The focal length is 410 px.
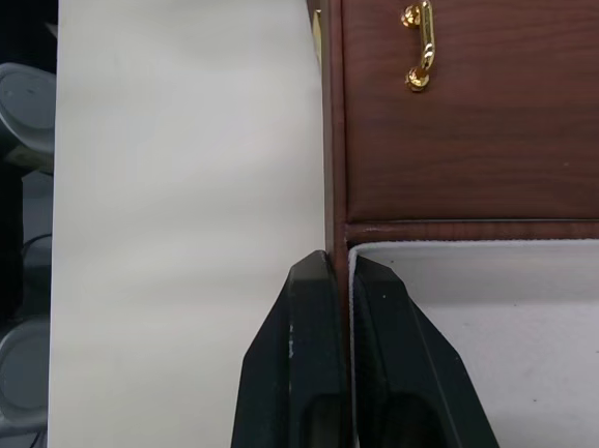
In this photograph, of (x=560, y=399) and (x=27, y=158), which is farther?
(x=27, y=158)

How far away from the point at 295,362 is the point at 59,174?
0.746 ft

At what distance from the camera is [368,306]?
0.233ft

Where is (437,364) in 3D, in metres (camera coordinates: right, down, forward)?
(0.022, 0.022, 0.062)

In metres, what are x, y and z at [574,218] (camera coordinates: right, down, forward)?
(0.060, -0.001, 0.086)

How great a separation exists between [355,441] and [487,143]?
0.065m

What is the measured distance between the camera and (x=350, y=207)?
86 mm

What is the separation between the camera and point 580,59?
0.093 m

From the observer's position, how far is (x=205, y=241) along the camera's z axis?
0.226 meters

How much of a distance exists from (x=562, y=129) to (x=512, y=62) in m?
0.019

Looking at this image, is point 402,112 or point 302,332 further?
point 402,112

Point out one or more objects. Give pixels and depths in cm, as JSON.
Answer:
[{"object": "tray", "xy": [471, 118], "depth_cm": 8.8}]

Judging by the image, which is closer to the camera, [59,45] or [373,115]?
[373,115]

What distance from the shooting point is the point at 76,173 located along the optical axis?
9.23 inches

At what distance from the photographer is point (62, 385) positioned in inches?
8.04

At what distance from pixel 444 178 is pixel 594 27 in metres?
0.057

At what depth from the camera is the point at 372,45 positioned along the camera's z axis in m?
0.091

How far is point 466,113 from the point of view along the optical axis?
88 mm
